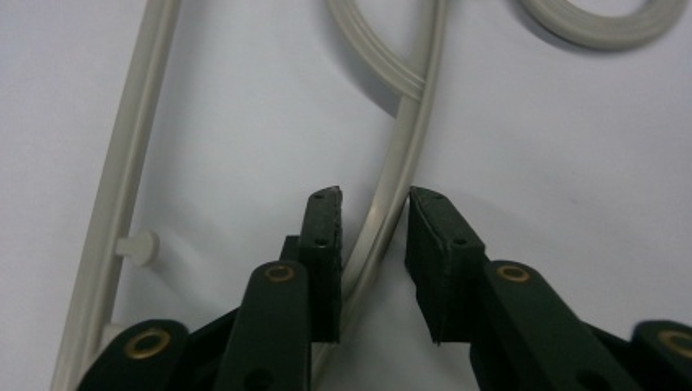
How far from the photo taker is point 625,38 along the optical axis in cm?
12.1

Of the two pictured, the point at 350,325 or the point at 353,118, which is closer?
the point at 350,325

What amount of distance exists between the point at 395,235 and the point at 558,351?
4.8 cm

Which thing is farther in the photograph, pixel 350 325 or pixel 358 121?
pixel 358 121

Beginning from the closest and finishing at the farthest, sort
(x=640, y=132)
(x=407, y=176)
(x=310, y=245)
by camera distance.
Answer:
(x=310, y=245) < (x=407, y=176) < (x=640, y=132)

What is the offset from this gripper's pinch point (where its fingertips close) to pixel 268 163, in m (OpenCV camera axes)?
(-0.034, -0.017, 0.003)

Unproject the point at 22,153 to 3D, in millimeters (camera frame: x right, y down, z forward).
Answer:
(-110, -14, 119)

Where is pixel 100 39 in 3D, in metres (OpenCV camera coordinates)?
(-0.090, -0.058, 0.130)

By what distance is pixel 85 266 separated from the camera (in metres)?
0.088

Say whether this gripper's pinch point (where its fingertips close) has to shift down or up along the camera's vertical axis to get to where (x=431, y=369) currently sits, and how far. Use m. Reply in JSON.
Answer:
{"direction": "down", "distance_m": 0.042}

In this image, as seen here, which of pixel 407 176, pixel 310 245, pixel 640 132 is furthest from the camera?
pixel 640 132

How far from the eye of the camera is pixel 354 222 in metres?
0.095

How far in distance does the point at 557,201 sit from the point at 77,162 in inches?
6.14

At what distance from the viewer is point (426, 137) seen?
116mm

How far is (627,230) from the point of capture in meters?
0.106

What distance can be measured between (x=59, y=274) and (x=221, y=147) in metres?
0.063

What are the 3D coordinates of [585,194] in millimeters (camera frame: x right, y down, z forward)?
(74, 0, 109)

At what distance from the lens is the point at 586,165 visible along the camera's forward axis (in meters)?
0.111

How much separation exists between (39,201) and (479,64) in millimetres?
153

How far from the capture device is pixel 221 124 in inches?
4.71

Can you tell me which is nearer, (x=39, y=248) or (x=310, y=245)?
(x=310, y=245)

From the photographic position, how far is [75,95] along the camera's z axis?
124 mm

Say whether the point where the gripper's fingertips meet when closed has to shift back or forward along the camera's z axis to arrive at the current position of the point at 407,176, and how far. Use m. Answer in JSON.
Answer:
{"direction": "back", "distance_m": 0.020}

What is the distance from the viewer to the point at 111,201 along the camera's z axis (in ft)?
0.298

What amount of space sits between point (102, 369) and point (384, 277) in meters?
0.060

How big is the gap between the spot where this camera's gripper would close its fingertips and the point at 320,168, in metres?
0.023
